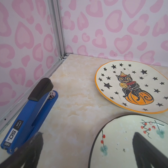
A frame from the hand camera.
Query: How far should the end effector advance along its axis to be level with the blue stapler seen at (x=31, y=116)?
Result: Looks like 7.9 cm.
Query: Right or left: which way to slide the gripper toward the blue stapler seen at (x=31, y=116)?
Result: The answer is left.
